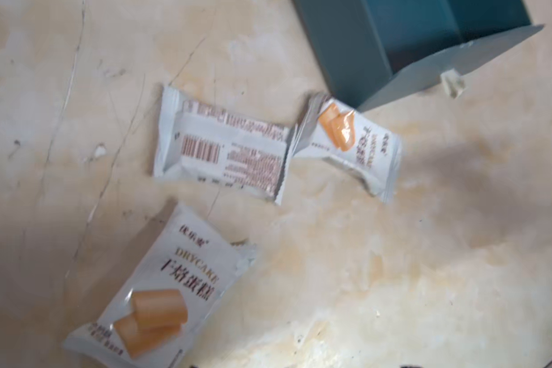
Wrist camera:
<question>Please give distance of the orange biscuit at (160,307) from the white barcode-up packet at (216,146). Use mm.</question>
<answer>I'd say 88 millimeters.</answer>
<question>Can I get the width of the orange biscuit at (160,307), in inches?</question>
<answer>Close to 0.7 inches.</answer>
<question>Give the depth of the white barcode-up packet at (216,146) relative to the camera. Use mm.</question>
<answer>It's 177 millimeters away.</answer>
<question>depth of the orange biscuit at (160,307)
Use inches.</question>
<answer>Depth: 6.0 inches.</answer>
